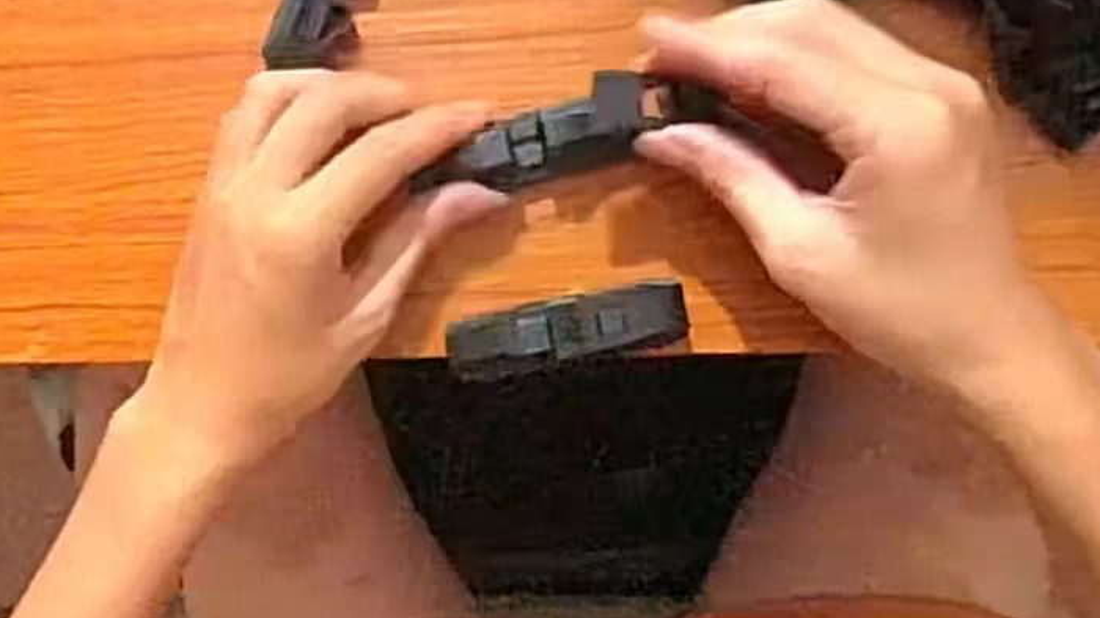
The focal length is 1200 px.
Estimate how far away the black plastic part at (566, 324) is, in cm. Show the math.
Opposite edges: (445, 354), (686, 309)
Actual size ≈ 7.6 cm
Apparent size = √((686 - 445)² + (354 - 309)²) = 245 px
Distance from the camera = focal length · actual size / apparent size = 1200 · 7.6 / 245 = 37.2 cm
